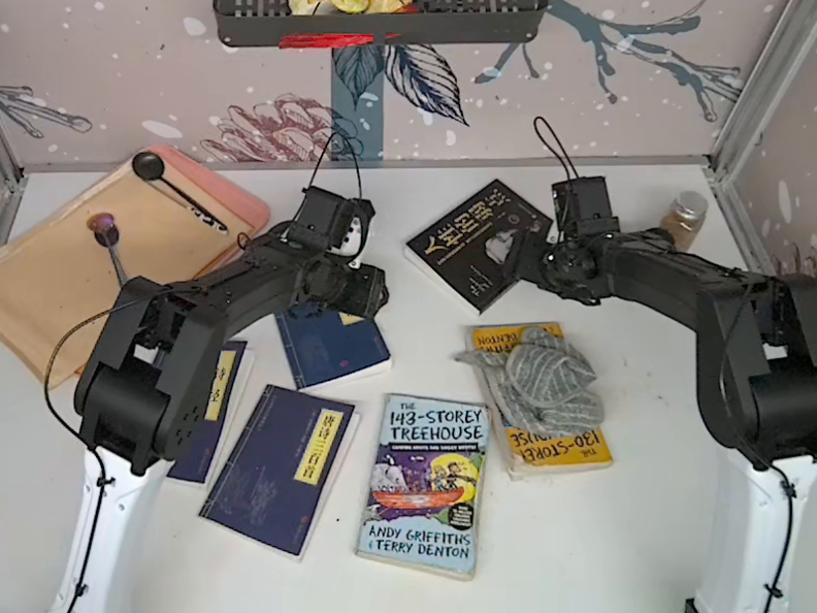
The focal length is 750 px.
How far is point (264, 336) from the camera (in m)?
1.021
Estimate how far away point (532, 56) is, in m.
1.161
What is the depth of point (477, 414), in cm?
91.3
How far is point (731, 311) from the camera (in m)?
0.579
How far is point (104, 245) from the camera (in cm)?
112.6
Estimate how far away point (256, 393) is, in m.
0.970
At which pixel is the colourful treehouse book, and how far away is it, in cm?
(427, 456), 88.9 cm
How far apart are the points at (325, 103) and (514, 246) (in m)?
0.404
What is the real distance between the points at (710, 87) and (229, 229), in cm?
79.9
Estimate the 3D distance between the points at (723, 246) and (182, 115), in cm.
86.9
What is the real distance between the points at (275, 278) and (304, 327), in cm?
30.1
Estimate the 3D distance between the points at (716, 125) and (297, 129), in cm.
69.4
